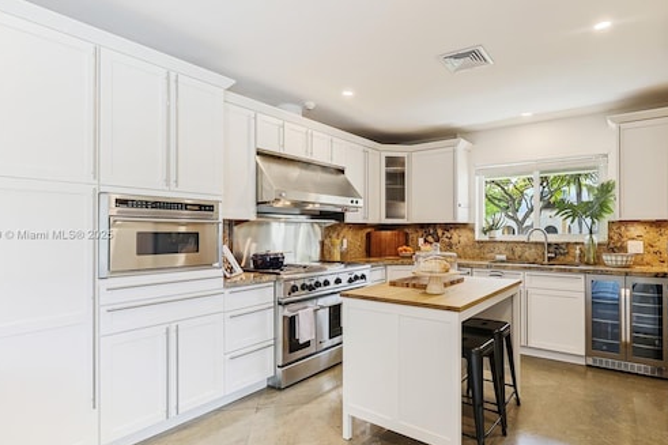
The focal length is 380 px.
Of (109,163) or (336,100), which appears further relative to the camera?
(336,100)

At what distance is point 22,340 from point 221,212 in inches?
50.3

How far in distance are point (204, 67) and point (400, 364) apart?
2594mm

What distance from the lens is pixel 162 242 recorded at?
99.5 inches

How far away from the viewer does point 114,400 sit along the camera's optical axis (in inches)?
89.2

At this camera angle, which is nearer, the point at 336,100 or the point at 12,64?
the point at 12,64

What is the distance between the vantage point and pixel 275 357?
123 inches

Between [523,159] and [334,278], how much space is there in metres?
2.66

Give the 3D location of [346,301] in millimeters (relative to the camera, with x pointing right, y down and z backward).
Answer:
(82, 480, -2312)

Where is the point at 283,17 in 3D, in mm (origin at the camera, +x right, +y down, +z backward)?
(-284, -1205, -2347)

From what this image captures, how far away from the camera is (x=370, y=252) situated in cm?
516

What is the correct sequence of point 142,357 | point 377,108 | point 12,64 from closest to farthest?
point 12,64 < point 142,357 < point 377,108

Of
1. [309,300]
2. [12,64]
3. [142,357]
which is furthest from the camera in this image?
[309,300]

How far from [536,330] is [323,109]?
10.2 ft

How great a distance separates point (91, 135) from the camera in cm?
223

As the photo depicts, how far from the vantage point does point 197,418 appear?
2.68 metres

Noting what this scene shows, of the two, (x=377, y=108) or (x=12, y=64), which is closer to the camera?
(x=12, y=64)

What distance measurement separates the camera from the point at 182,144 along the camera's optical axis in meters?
2.64

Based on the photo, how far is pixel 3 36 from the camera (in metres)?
1.98

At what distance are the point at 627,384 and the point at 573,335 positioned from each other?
59cm

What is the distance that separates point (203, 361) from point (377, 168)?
2999 mm

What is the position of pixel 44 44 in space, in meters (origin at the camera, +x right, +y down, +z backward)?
(-1.41, -0.87, -2.09)

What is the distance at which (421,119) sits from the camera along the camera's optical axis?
429 cm
